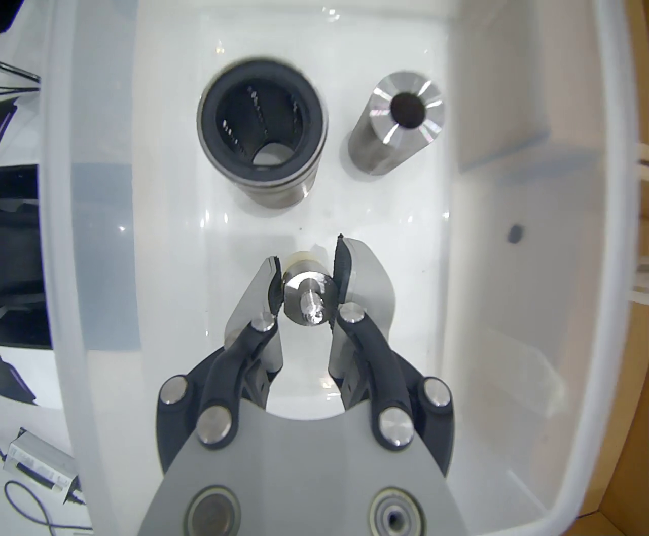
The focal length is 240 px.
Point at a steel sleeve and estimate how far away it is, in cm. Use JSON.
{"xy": [395, 124], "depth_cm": 11.4}
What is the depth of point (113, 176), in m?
0.15
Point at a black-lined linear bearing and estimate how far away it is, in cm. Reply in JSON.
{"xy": [262, 138], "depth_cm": 14.5}
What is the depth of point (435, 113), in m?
0.11
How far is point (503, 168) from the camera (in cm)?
12.8
